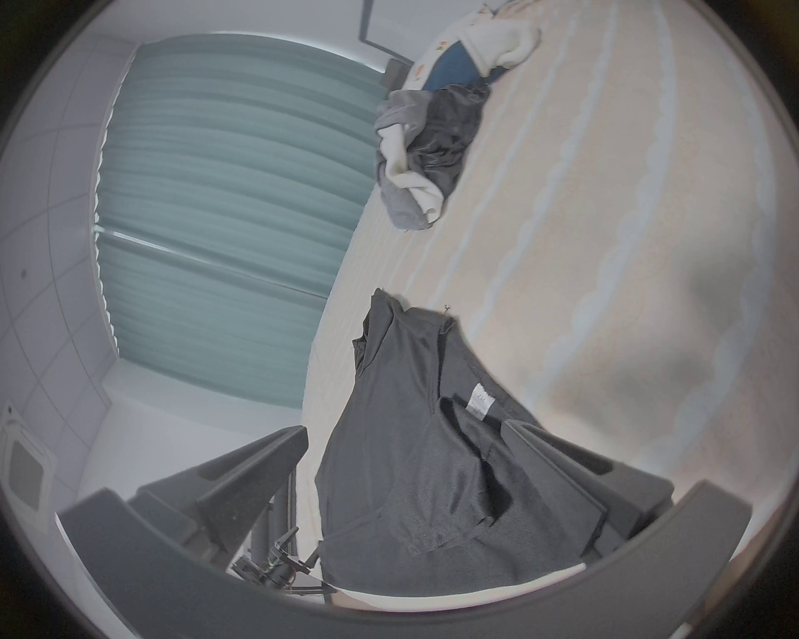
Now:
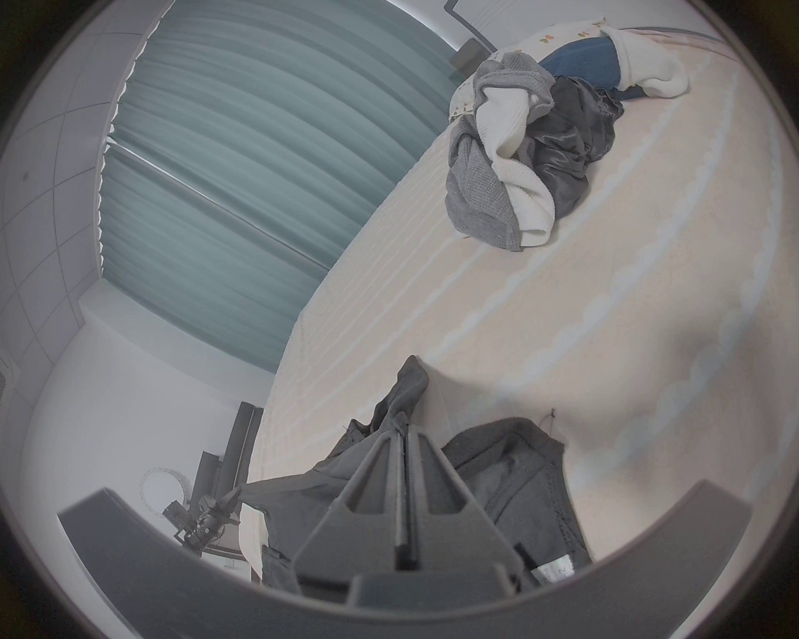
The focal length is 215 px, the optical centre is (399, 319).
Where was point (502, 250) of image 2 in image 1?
[422, 230]
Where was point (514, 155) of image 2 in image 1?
[408, 168]
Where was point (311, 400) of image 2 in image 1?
[332, 396]
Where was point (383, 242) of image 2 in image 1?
[361, 257]
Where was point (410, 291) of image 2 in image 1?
[380, 282]
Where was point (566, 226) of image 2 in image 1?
[451, 199]
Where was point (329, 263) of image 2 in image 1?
[326, 292]
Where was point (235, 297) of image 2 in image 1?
[249, 345]
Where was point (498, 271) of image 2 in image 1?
[421, 243]
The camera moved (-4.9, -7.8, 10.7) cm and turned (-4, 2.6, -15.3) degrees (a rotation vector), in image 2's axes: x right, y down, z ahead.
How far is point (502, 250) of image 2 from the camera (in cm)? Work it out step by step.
Match in image 1: (422, 230)
Lens distortion: too large to triangulate
Depth by eye ≈ 21.6 cm
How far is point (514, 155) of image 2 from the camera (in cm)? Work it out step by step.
Match in image 1: (408, 168)
Lens distortion: too large to triangulate
Depth by eye ≈ 16.0 cm
